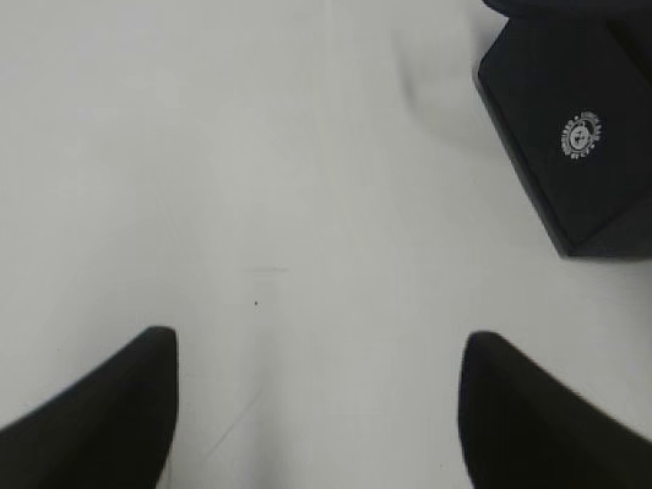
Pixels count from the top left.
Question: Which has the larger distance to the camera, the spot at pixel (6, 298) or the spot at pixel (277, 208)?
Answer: The spot at pixel (277, 208)

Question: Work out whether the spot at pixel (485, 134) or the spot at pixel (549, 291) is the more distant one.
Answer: The spot at pixel (485, 134)

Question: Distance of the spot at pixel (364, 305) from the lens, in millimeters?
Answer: 422 millimeters

